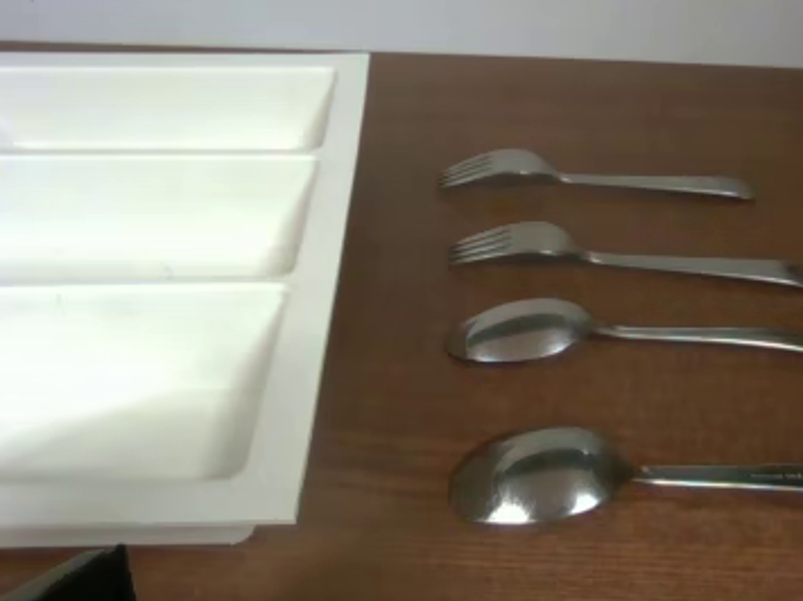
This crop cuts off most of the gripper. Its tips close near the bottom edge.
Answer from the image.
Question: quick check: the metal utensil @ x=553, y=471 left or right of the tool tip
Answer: right

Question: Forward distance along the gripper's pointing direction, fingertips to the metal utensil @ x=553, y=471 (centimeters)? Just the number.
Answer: 15.6

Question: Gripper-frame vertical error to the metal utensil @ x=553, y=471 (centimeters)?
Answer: 9.4 down

